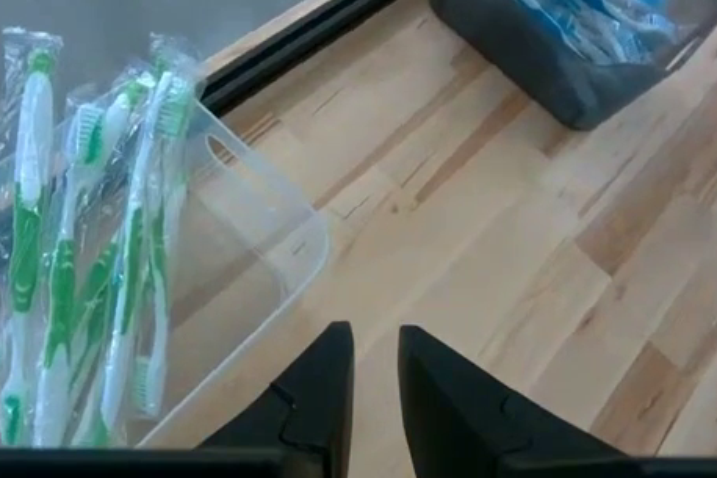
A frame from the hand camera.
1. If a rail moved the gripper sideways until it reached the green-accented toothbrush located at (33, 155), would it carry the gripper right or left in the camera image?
left
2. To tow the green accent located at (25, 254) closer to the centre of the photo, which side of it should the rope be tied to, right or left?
right
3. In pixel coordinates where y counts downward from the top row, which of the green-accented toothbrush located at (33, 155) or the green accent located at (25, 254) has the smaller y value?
the green-accented toothbrush
